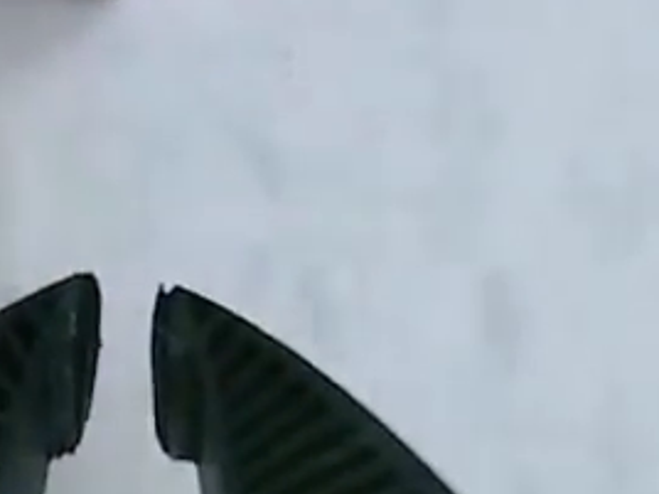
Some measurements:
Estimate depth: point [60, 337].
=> Approximately 12.2 cm.
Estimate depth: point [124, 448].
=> Approximately 18.7 cm.
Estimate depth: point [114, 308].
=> Approximately 19.6 cm.
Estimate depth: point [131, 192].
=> Approximately 20.4 cm.
